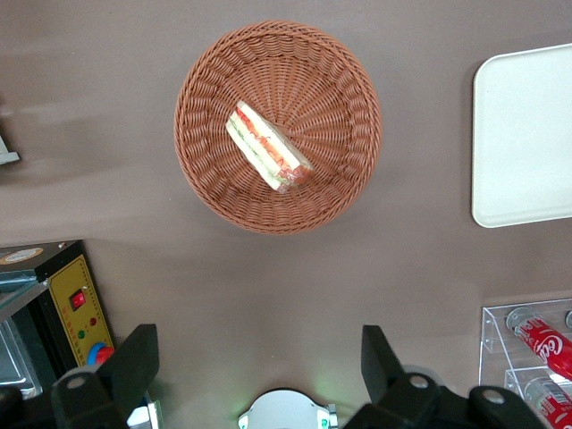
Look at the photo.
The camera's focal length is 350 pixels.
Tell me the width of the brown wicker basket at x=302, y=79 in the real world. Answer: 289 mm
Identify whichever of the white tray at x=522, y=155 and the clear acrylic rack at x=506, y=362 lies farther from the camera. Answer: the clear acrylic rack
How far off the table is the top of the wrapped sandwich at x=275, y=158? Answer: 127 mm
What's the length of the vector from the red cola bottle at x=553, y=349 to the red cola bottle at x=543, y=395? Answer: 94 mm
